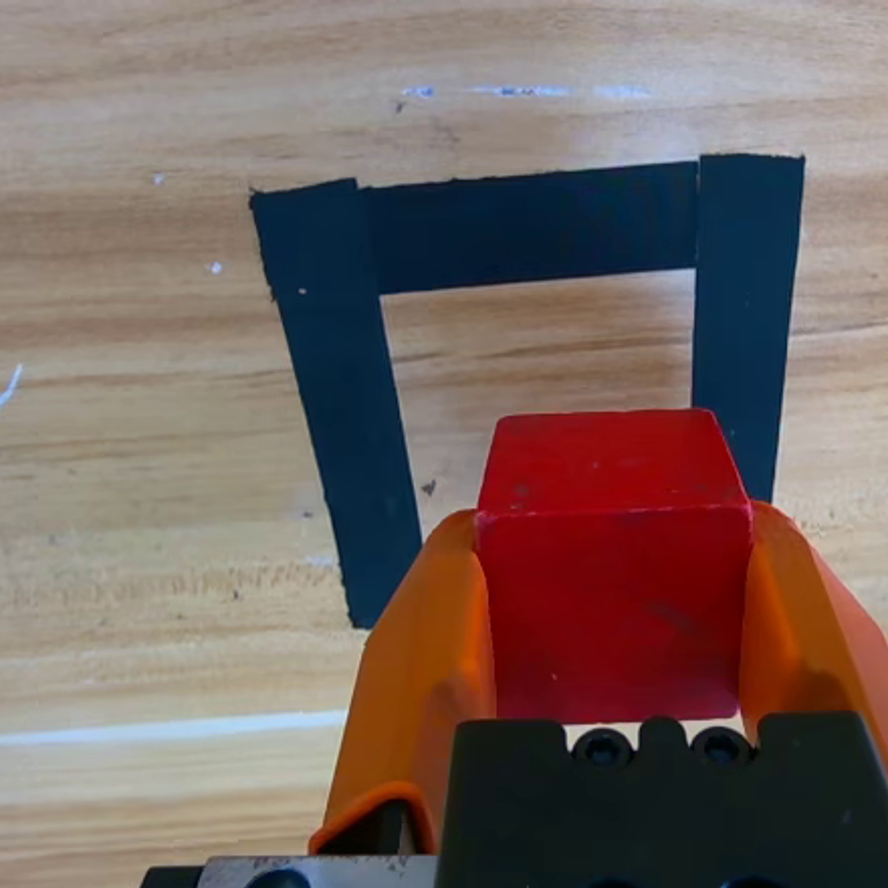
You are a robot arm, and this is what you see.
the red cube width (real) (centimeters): 4
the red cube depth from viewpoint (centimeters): 11
